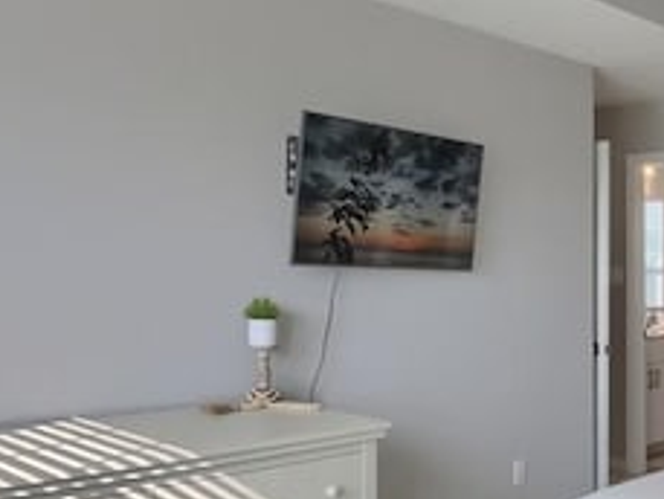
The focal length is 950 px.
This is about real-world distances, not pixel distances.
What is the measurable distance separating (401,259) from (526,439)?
1.25m

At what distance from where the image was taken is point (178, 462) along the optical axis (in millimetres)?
2696

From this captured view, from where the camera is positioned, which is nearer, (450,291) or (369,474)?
(369,474)

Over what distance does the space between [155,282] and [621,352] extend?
3.68 meters

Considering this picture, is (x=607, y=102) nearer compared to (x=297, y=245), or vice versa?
(x=297, y=245)

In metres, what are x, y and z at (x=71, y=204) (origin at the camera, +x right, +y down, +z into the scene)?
(-0.77, -0.14, 3.19)

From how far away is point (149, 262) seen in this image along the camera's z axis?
3.36 meters

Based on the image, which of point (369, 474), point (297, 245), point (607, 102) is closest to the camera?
point (369, 474)

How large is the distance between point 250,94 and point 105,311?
0.94 metres

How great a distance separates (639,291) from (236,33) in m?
3.47

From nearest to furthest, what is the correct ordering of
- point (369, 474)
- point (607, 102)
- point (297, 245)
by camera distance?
point (369, 474), point (297, 245), point (607, 102)

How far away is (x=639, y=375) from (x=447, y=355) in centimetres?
225

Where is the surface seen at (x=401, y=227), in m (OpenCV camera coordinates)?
(0.30, -0.09, 3.99)

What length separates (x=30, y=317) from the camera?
3.10 metres

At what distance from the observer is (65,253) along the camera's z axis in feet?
10.4

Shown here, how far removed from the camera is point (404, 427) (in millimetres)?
4092

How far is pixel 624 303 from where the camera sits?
6.01 meters

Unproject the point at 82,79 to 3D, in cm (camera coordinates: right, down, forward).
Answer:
(-74, -53, 320)

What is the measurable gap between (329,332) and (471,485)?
1.11m

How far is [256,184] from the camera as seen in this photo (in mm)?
3615

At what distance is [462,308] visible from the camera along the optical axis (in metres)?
4.30

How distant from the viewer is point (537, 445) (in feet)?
15.2
